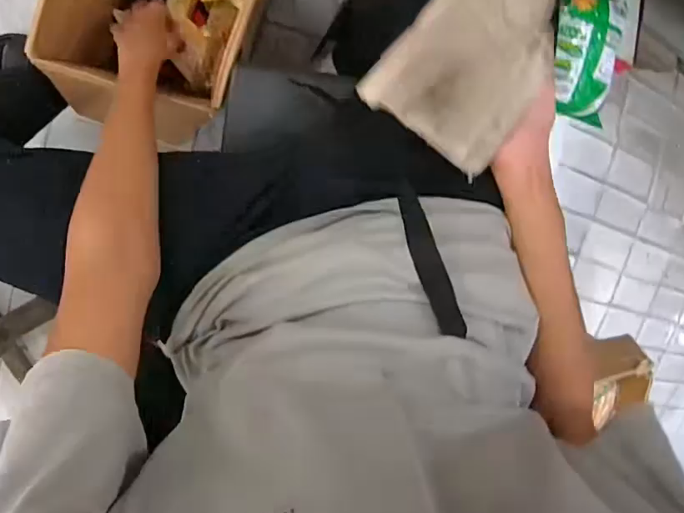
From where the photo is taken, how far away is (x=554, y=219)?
1.585 ft

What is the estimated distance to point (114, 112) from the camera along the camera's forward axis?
46.0cm

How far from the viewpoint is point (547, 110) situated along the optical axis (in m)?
0.45

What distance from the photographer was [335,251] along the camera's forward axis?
43.5cm

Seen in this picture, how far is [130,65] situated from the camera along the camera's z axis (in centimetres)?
51.6

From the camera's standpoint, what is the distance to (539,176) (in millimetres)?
471

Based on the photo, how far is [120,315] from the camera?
1.157 feet

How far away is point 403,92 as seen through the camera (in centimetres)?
42.3

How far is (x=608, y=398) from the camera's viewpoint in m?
1.12
